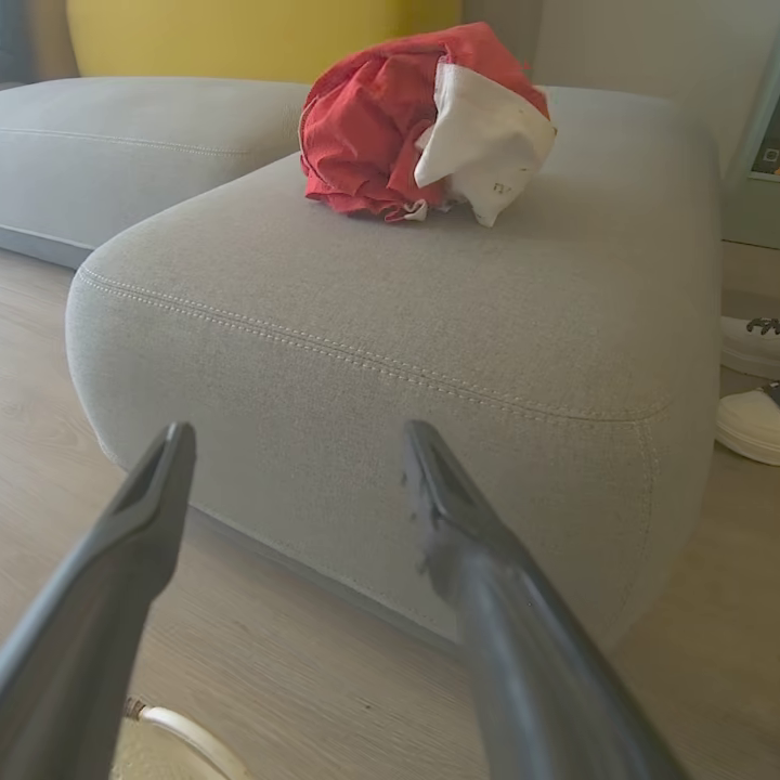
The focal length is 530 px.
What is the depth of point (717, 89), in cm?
118.5
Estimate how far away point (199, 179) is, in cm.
88.5
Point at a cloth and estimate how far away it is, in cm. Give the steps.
Position in the image: (429, 131)
Opposite edges: (300, 123), (550, 123)
Size in pixels = 550 - 300 = 250 px
True size ≈ 20.3 cm
Depth = focal length * true size / size in pixels = 530 * 20.3 / 250 = 43.0 cm
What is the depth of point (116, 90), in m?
1.17
